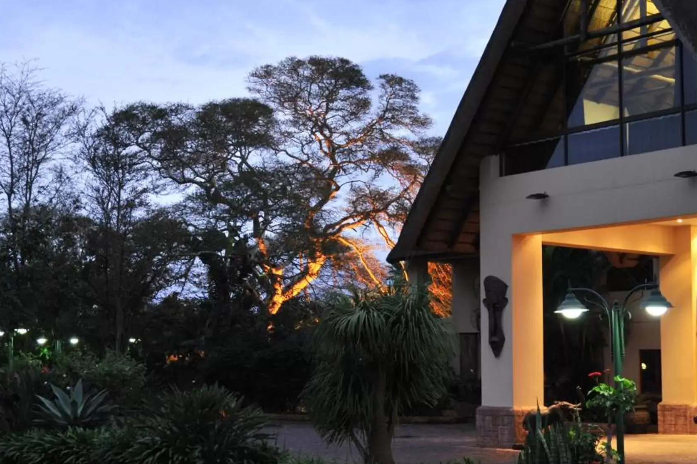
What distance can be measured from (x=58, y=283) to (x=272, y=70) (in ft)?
38.2

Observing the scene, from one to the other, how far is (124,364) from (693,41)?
41.3ft

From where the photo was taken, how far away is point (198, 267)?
120 ft

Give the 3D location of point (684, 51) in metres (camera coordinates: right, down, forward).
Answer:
(5.54, -2.97, 17.87)

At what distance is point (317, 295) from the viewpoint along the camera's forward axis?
36.7 m

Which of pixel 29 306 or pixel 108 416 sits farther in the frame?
pixel 29 306

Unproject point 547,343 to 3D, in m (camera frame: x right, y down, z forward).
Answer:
(5.25, 2.95, 28.58)

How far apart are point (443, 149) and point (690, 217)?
465cm

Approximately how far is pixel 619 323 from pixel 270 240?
2615 cm

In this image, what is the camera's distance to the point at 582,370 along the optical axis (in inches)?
1120

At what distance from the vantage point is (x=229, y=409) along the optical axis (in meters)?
15.5

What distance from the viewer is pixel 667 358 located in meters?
22.7

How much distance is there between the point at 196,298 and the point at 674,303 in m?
18.7

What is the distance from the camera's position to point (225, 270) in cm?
3637

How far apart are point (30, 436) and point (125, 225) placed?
18.4 meters

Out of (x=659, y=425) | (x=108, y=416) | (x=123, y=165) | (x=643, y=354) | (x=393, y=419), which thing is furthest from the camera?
(x=123, y=165)

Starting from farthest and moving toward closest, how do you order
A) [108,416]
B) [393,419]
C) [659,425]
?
[659,425] → [108,416] → [393,419]

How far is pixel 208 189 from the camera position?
120ft

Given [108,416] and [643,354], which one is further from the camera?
[643,354]

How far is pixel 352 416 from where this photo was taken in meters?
12.7

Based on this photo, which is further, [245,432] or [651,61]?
[651,61]

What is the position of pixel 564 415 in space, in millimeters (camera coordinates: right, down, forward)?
(3285, 2780, 16394)

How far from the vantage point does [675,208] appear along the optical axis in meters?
17.5
